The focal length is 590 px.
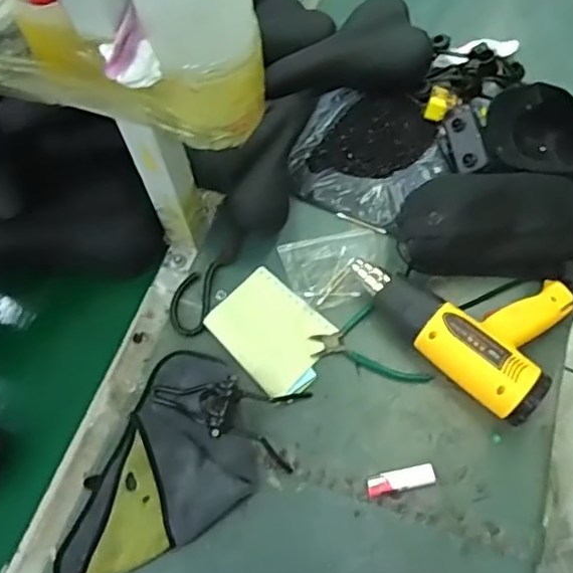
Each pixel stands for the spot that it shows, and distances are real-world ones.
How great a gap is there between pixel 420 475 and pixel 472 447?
74mm

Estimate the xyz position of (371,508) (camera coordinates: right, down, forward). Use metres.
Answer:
(0.097, 0.251, 0.680)

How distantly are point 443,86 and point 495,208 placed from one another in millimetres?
264

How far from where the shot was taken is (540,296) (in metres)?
0.732

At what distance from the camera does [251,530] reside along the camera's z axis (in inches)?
26.34

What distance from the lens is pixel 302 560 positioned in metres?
0.665

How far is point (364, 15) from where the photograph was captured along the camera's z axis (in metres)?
0.836

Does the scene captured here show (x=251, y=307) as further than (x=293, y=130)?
No

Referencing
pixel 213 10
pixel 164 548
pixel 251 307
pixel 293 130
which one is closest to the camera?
pixel 213 10

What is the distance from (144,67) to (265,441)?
428mm

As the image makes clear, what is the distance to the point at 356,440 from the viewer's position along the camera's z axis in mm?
707

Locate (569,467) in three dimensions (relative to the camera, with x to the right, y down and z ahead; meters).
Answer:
(0.472, 0.302, 0.980)

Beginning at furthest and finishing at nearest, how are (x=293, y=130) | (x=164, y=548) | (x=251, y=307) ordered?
(x=293, y=130)
(x=251, y=307)
(x=164, y=548)

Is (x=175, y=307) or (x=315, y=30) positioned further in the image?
(x=315, y=30)

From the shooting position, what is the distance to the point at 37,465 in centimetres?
85.9

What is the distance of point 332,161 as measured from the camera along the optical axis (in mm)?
835

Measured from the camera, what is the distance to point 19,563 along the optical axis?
2.163 feet

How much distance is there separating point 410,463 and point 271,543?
7.06 inches

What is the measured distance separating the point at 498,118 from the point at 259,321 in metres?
0.444

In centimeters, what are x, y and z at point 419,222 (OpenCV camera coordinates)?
(17.6, -8.4, 77.1)

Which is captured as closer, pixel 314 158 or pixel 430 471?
pixel 430 471

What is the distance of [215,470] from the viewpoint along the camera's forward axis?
2.210ft

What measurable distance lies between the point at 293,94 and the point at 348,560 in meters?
0.616
